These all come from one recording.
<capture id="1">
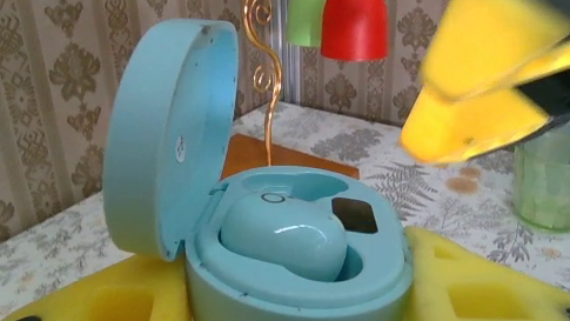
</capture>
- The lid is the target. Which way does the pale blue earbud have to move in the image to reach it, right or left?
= left
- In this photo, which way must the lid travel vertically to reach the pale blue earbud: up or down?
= down
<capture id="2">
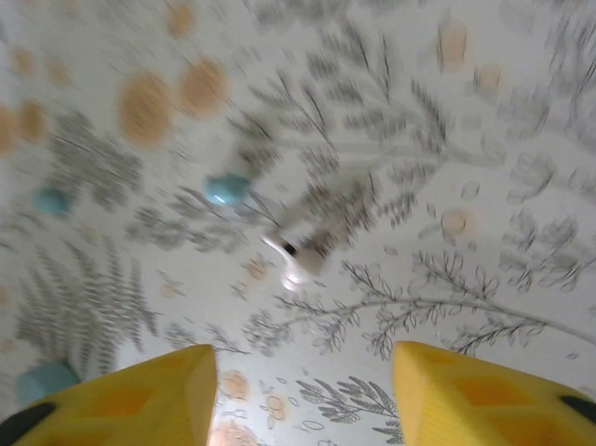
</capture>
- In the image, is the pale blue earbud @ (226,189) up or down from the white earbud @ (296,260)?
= up
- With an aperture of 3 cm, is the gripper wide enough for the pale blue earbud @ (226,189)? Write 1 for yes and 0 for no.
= 1
